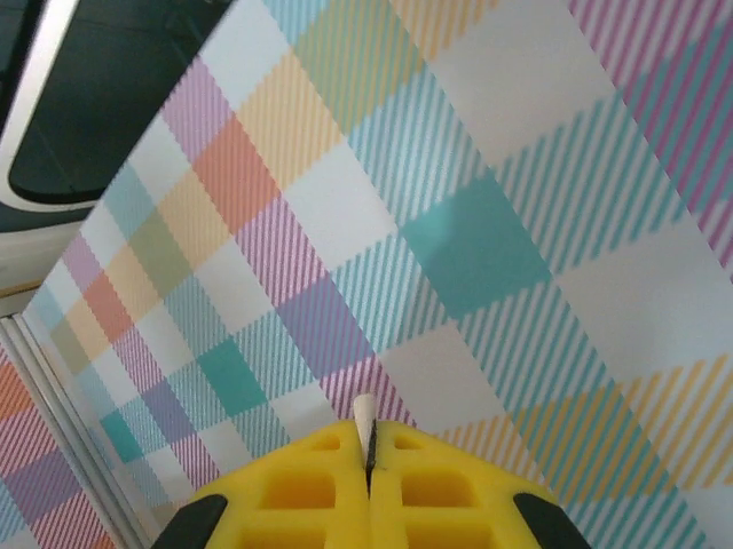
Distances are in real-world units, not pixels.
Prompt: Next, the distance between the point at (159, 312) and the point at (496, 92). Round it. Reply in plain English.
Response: Just about 48 cm.

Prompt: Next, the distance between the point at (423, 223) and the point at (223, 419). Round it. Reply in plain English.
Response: Just about 39 cm.

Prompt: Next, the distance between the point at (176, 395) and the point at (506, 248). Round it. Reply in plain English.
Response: Just about 50 cm.

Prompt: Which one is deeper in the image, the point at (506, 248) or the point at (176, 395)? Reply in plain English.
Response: The point at (176, 395) sits farther back.

